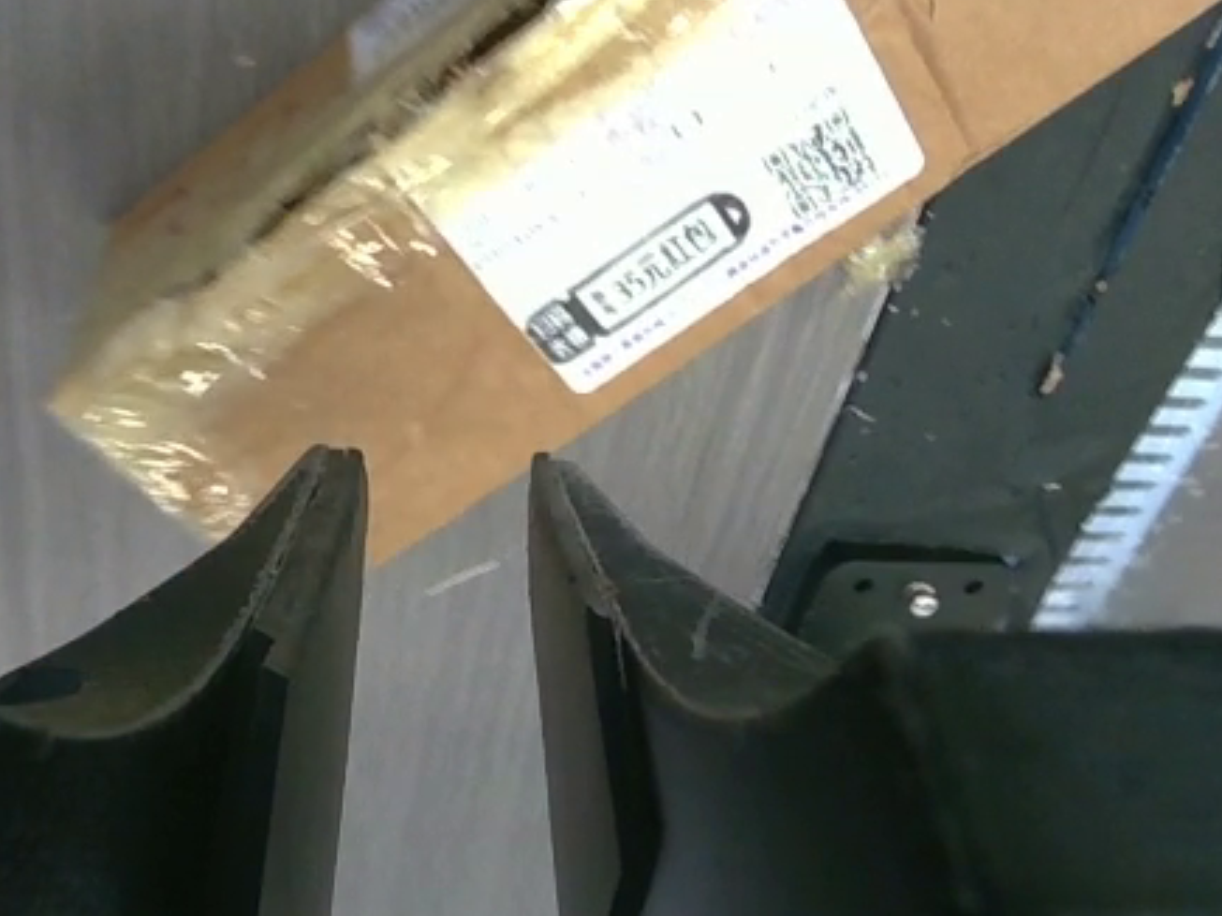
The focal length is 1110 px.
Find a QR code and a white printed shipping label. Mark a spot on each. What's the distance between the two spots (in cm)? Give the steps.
QR code: at (821, 169), depth ≈ 19.1 cm
White printed shipping label: at (765, 136), depth ≈ 18.6 cm
Difference across the image ≈ 1.2 cm
Depth difference = 19.1 - 18.6 = 0.5 cm
Total distance = √(difference across the image² + depth difference²) = √(1.2² + 0.5²) = 1.3 cm
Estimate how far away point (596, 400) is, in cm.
21.1
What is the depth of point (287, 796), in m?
0.084
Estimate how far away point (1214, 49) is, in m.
0.273
